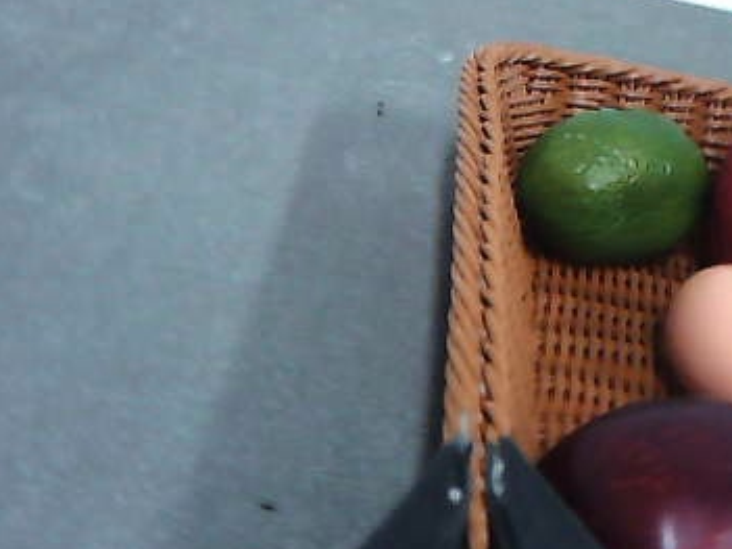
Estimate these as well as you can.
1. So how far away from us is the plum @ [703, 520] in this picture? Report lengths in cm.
18.8
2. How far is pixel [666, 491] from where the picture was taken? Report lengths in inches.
7.5
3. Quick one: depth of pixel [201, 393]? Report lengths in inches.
11.5
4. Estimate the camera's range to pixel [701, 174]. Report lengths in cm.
34.0
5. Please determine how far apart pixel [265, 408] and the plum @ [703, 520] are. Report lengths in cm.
14.3
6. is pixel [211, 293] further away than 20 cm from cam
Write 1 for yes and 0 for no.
1
